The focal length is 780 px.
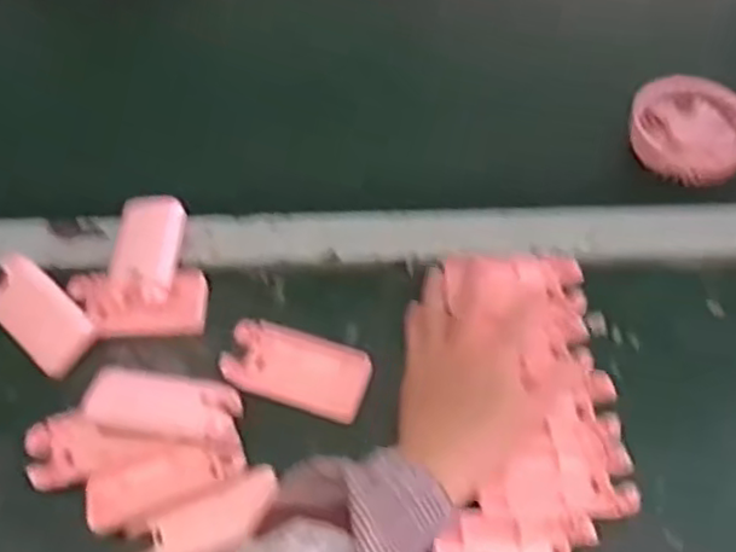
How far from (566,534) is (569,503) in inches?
0.72

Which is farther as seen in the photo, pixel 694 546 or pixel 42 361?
pixel 42 361

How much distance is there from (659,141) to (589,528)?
1.014 ft

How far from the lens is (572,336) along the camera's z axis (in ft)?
1.701

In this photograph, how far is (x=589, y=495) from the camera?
469 mm

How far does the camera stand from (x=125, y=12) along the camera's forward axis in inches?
57.12

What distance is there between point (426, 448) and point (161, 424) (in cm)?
16.7

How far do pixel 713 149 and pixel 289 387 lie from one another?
0.371 metres

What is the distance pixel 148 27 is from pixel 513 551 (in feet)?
4.331

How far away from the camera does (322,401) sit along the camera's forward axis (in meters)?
0.510

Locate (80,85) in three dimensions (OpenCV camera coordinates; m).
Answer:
(-0.546, -0.363, 1.465)

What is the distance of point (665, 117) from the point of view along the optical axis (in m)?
0.620

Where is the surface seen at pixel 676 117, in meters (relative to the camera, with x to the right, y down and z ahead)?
(0.248, -0.127, 0.619)

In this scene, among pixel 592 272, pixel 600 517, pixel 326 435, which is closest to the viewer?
pixel 600 517

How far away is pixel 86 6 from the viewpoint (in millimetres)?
1402

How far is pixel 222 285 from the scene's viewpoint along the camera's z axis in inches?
22.08

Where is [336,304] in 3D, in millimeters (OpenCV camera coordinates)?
(-22, 20, 556)

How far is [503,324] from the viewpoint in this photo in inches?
20.32

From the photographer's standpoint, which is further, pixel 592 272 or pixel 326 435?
pixel 592 272

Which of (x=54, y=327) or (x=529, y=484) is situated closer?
(x=529, y=484)

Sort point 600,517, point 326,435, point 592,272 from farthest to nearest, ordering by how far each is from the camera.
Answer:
1. point 592,272
2. point 326,435
3. point 600,517

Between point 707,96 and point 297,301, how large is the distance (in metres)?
0.373

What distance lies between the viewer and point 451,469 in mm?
472
